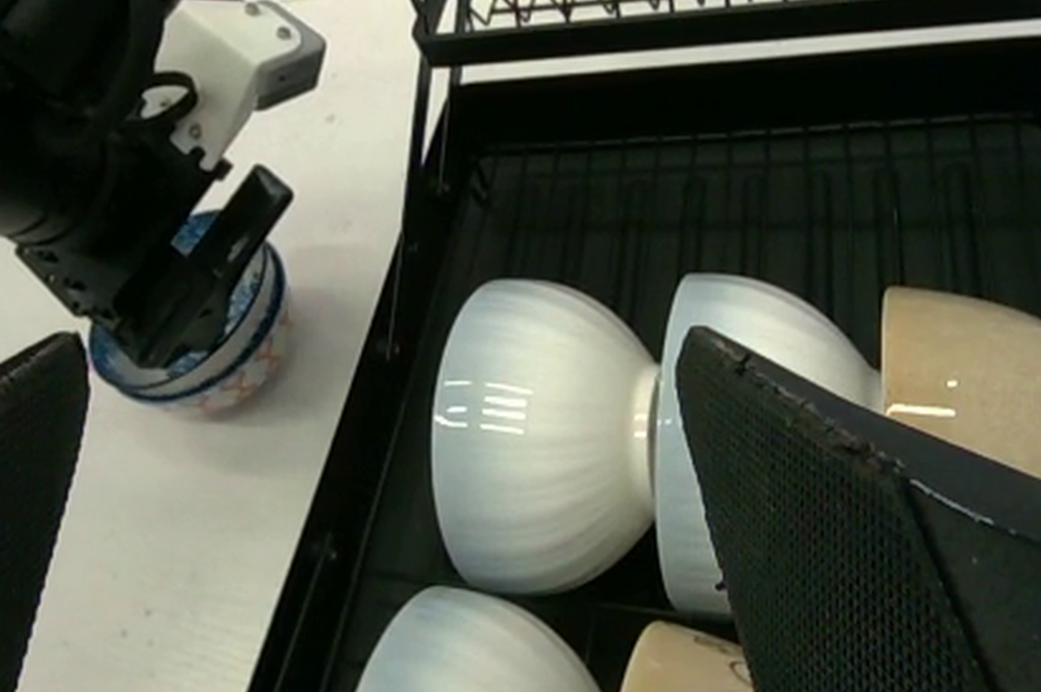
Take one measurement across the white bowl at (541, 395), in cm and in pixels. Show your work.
True span ≈ 10.4 cm
Edges: (537, 591), (548, 283)
Span in the image = √((548 − 537)² + (591 − 283)²) = 308 px
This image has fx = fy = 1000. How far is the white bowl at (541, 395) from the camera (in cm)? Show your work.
Depth = focal length × true span / span in the image = 1000 × 10.4 / 308 = 33.8 cm
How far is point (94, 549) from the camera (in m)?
0.54
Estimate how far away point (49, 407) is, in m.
0.13
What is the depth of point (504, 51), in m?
0.45
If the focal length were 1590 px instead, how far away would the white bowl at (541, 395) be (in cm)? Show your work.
Depth = focal length × true span / span in the image = 1590 × 10.4 / 308 = 53.7 cm
